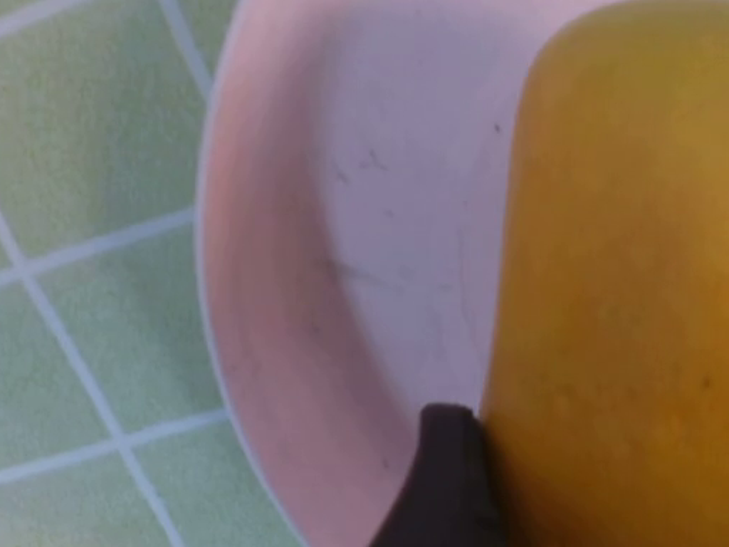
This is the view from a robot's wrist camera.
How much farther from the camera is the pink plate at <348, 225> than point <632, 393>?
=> 2.2 inches.
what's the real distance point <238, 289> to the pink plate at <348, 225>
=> 0.9 inches.
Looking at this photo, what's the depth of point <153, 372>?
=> 6.5 inches.
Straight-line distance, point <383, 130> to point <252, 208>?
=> 1.0 inches.
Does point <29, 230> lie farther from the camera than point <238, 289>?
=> Yes.
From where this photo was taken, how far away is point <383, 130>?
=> 5.5 inches.
